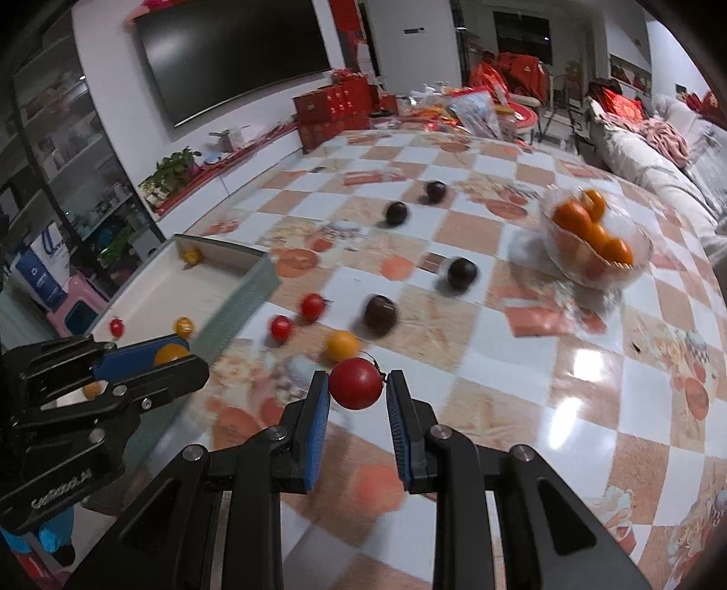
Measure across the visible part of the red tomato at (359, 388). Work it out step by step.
Actual size ≈ 2.2 cm
Edge pixels: (348, 358), (366, 407)
Apparent size = √((366 - 348)² + (407 - 358)²) = 52 px
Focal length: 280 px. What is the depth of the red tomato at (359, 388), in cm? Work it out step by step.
Depth = focal length × actual size / apparent size = 280 × 2.2 / 52 = 11.8 cm
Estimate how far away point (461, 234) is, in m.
0.259
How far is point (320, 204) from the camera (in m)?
0.346
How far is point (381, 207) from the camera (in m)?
0.315
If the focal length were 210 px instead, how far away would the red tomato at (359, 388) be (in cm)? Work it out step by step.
Depth = focal length × actual size / apparent size = 210 × 2.2 / 52 = 8.9 cm
